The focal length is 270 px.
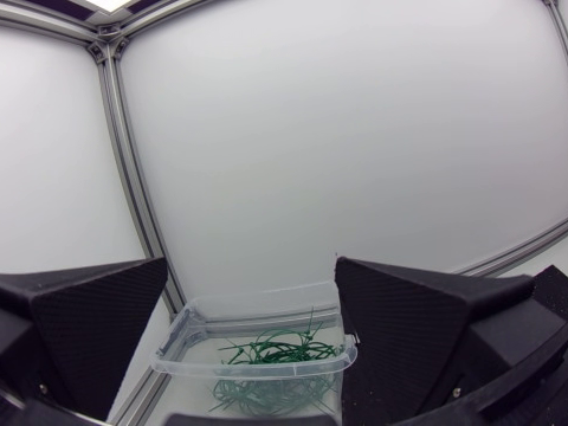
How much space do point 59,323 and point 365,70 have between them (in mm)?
558

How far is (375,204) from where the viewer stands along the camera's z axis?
1.743 feet

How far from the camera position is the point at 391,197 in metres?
0.525

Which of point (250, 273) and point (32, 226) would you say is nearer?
point (32, 226)

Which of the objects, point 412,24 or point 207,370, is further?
point 412,24

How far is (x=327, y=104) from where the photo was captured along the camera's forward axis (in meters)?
0.483

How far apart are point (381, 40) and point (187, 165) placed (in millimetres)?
487

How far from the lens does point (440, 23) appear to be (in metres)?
0.408

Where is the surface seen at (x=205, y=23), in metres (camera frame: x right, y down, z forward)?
(-0.155, -0.401, 0.445)

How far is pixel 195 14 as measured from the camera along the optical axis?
43.9 cm

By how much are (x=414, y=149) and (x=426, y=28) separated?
274mm

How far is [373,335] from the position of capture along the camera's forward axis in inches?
3.13

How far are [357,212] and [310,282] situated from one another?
0.186 m

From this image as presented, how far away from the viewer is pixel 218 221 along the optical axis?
1.847ft

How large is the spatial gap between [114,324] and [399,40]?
0.608 m

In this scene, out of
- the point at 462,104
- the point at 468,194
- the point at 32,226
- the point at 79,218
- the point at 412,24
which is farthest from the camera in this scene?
the point at 468,194

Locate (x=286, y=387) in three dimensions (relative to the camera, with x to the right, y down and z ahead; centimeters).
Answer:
(1.1, 23.8, 31.0)

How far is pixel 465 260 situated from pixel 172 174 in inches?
28.74

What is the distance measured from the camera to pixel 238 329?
0.579 metres

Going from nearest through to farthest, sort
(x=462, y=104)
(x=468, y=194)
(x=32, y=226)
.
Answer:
1. (x=32, y=226)
2. (x=462, y=104)
3. (x=468, y=194)

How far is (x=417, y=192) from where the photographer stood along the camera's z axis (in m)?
0.519

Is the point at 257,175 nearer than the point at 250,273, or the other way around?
the point at 257,175

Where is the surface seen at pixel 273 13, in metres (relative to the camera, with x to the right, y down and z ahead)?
(-0.008, -0.400, 0.434)
